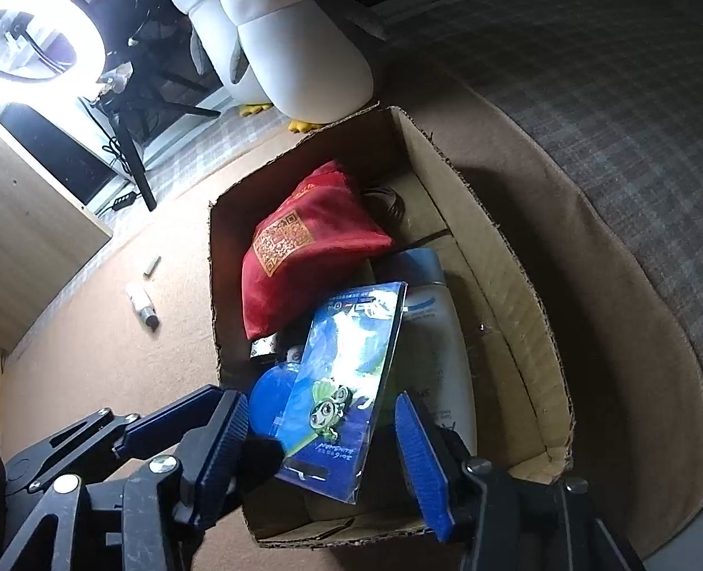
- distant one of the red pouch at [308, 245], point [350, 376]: The red pouch at [308, 245]
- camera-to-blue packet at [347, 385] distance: 6.3 in
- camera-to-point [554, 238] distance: 8.5 in
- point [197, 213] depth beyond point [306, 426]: 9.0 in
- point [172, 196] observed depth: 17.4 in
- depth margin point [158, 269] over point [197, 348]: 3.1 in
